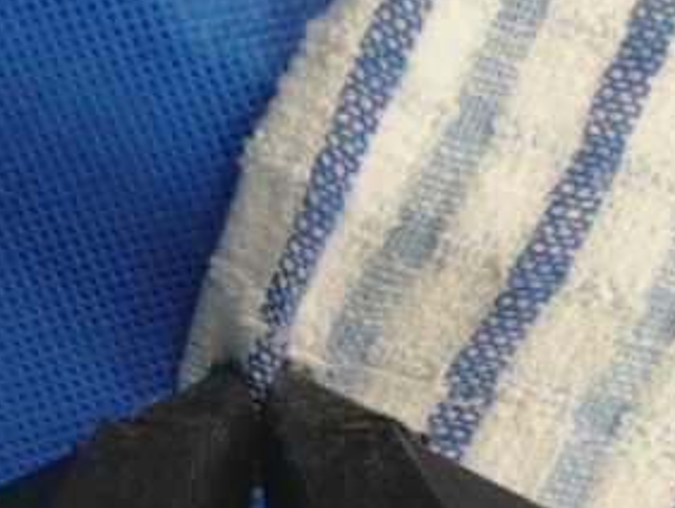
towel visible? yep
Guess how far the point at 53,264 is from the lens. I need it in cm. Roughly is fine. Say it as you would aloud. fifteen centimetres
